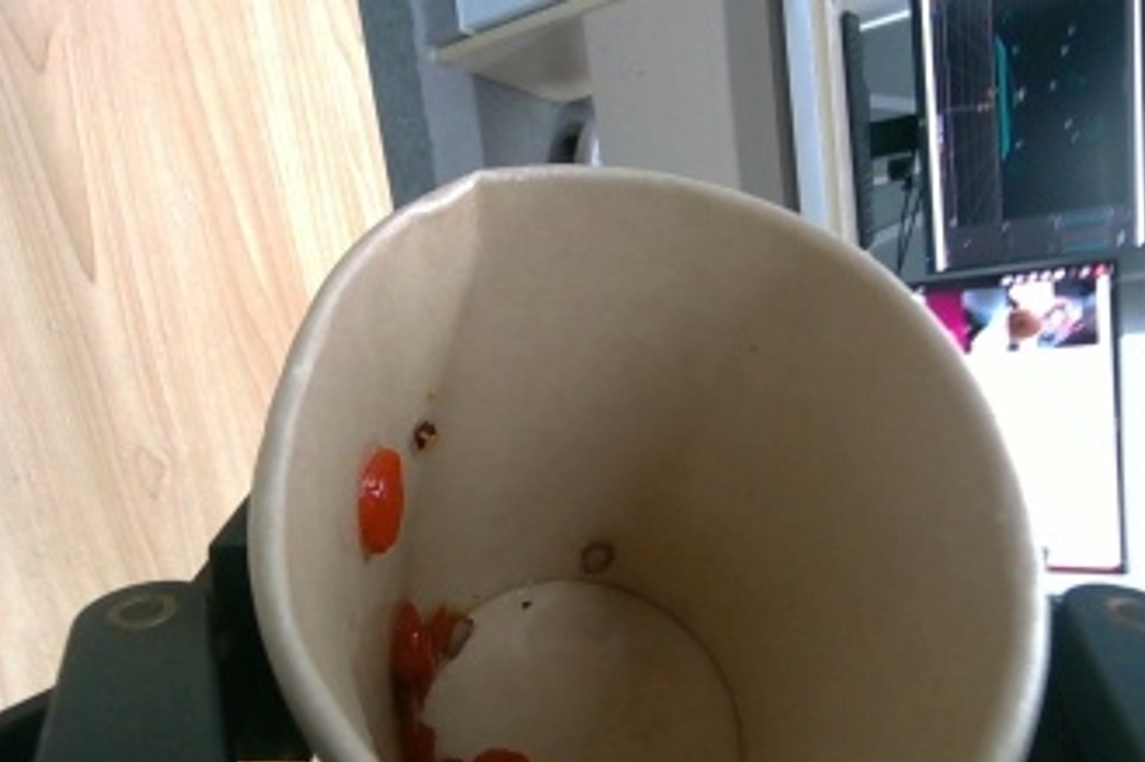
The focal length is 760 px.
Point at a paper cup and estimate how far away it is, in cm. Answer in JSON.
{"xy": [715, 530], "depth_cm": 12.9}
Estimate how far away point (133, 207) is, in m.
0.289
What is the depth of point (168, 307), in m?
0.300
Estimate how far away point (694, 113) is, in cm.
133.0
